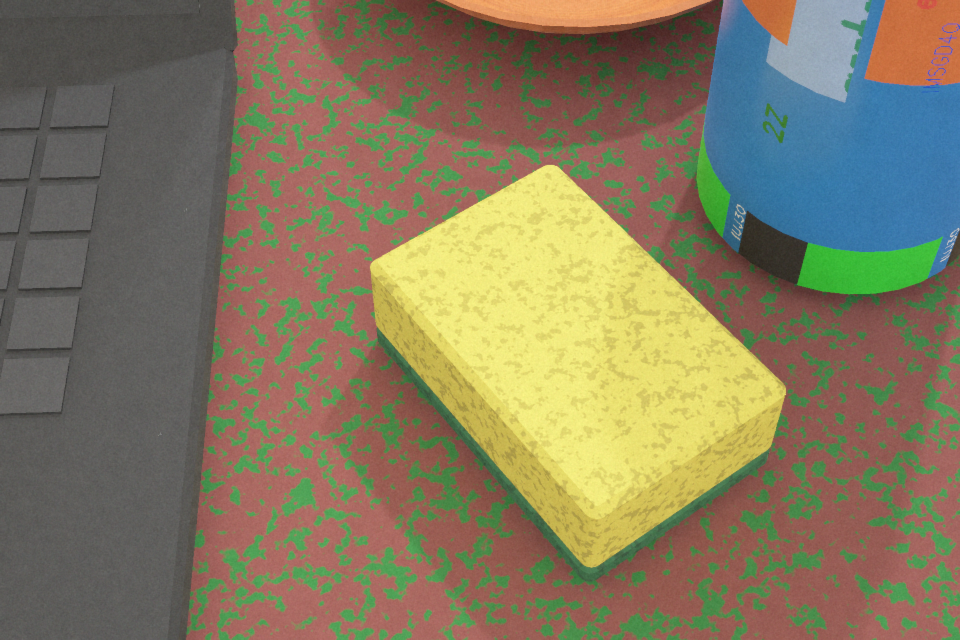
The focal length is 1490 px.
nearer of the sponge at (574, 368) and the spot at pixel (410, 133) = the sponge at (574, 368)
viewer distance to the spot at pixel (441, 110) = 43.5cm
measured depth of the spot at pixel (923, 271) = 38.4cm
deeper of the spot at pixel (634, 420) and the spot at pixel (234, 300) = the spot at pixel (234, 300)
